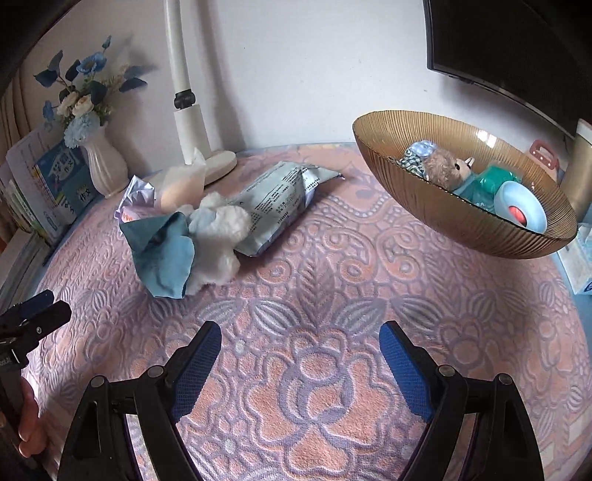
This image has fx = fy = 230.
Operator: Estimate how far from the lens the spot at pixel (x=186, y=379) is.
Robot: 2.8 inches.
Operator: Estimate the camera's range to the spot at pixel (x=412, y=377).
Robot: 2.8 inches.
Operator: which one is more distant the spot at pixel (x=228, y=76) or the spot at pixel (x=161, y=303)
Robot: The spot at pixel (x=228, y=76).
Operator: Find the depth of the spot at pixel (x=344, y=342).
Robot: 5.2 inches.
